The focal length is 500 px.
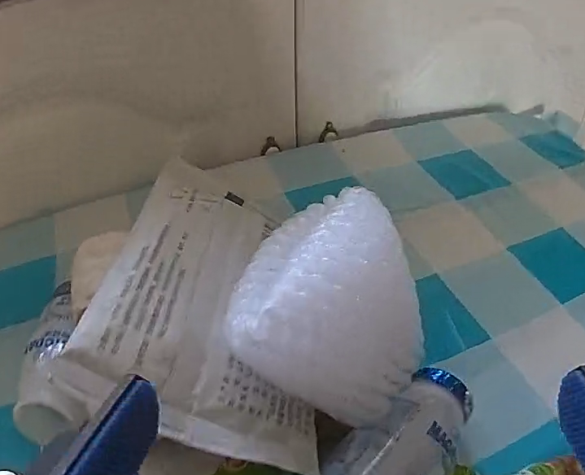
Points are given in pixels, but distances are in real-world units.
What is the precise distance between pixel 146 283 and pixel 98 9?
0.204m

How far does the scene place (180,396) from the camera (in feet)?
0.516

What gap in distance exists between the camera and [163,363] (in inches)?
6.32

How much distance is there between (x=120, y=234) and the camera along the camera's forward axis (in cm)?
22.0

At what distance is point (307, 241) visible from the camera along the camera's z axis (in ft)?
0.561

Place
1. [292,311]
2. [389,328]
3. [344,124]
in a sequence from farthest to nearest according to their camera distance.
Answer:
1. [344,124]
2. [389,328]
3. [292,311]

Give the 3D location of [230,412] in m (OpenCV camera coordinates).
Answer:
(-0.022, 0.059, 0.163)

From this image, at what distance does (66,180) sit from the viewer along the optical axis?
1.131 ft

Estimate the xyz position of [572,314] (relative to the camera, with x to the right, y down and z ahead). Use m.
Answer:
(0.162, 0.046, 0.256)

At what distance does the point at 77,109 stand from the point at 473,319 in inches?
11.37

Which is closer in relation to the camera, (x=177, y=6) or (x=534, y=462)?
(x=534, y=462)

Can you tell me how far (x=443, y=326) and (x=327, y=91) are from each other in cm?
22.1

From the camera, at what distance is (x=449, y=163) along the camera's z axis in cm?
38.2

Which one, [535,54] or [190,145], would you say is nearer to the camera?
[190,145]

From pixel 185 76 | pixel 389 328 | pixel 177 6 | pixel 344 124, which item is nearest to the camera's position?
pixel 389 328

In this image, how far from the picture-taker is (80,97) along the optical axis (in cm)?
31.2

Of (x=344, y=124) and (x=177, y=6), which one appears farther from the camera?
(x=344, y=124)

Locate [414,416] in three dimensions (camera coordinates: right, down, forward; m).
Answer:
(0.044, 0.067, 0.174)

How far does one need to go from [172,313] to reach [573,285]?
0.238 metres

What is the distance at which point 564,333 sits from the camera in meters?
0.246

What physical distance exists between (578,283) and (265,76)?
0.265 meters

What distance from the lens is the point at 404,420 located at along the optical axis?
0.173 metres
